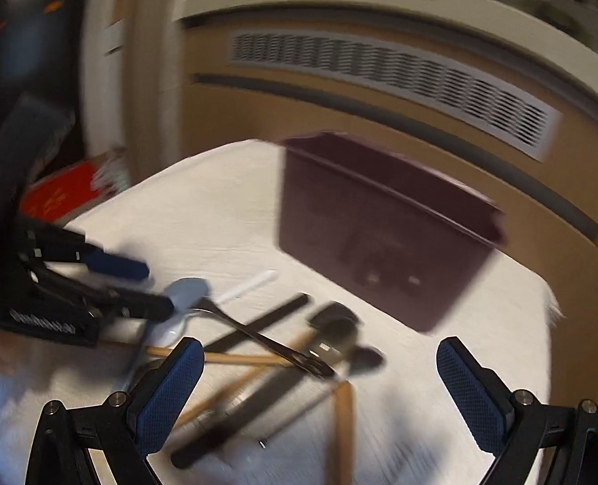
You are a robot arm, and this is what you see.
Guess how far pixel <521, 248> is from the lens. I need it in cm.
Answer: ~30.9 cm
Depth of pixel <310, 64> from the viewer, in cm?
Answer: ~39.2 cm
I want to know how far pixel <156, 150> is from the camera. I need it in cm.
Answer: ~66.7 cm
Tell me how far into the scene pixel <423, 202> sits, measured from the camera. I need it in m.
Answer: ~0.229 m
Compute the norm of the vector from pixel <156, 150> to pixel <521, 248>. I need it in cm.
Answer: ~84.7 cm
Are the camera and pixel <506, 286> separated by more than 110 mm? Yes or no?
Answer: yes
